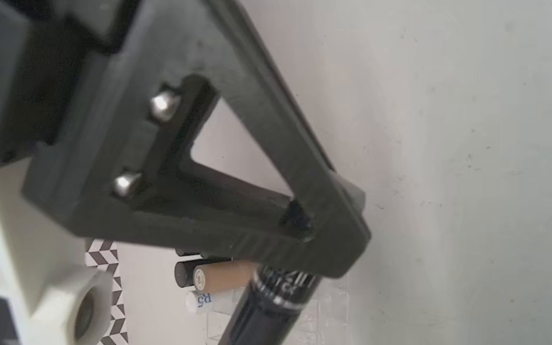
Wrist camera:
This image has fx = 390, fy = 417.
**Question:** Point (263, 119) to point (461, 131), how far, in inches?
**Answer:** 7.7 in

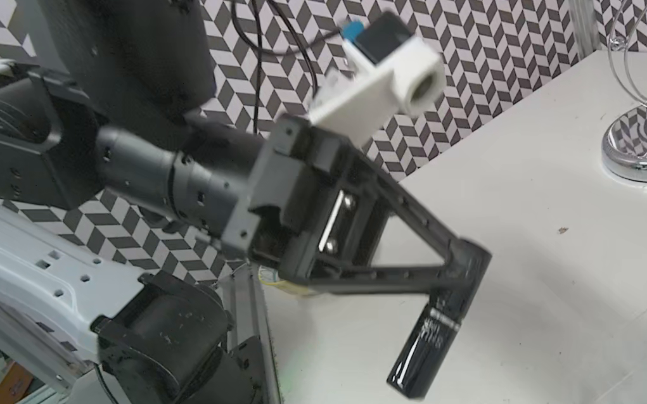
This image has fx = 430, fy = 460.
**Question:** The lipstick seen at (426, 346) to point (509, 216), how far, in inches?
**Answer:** 13.0 in

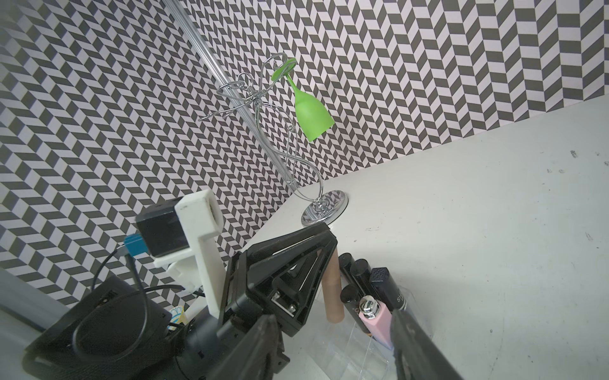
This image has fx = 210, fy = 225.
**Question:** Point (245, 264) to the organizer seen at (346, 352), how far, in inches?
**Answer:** 6.7 in

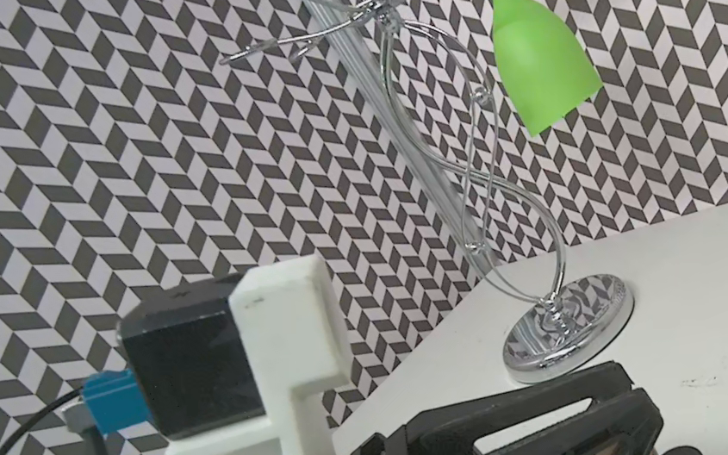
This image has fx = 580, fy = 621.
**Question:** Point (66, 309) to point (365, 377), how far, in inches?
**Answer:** 13.2 in

